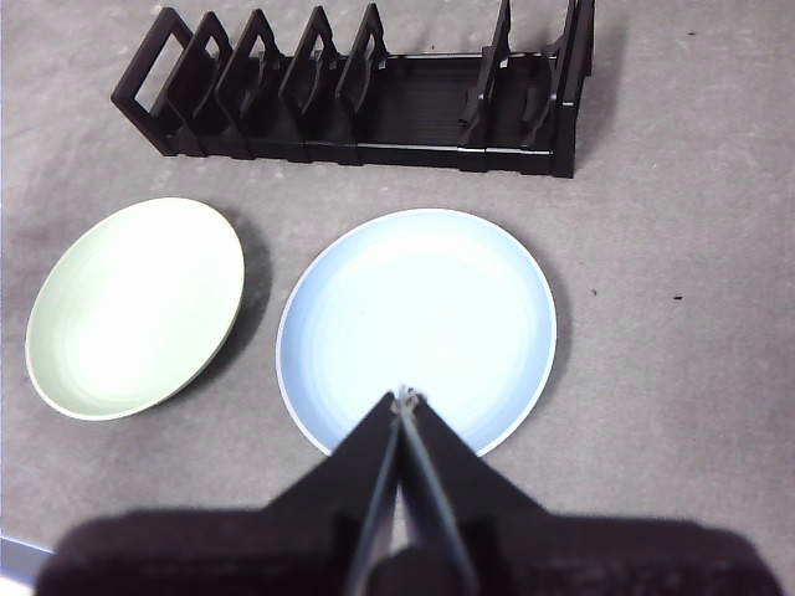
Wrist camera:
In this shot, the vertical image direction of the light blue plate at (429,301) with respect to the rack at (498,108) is down.
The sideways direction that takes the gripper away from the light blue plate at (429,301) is left.
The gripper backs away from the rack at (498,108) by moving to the left.
